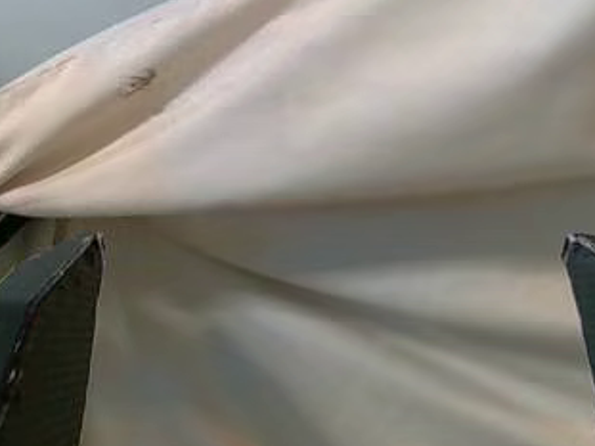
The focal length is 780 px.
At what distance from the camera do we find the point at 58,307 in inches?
3.56

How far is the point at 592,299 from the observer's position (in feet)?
0.352

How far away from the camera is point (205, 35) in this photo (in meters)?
0.151

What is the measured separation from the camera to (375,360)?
0.187 meters

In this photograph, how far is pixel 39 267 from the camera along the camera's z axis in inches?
3.79

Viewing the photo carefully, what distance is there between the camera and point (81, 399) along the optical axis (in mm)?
96

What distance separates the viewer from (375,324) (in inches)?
7.17

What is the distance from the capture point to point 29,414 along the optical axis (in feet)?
0.262

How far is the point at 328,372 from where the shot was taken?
7.61 inches

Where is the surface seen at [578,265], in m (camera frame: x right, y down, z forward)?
(0.039, 0.006, 0.111)
